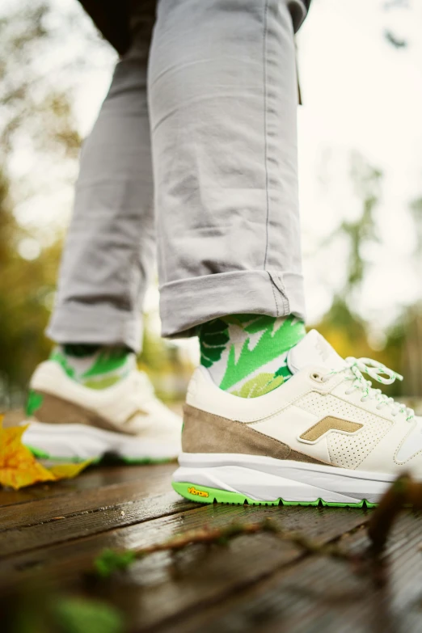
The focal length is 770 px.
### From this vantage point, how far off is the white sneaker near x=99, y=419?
101.6 centimetres

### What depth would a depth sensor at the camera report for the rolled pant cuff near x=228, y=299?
70.5 centimetres

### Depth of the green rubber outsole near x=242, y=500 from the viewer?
70.3 centimetres

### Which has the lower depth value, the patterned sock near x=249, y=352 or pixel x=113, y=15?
the patterned sock near x=249, y=352

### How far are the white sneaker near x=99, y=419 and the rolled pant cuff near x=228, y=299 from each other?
38.1 centimetres

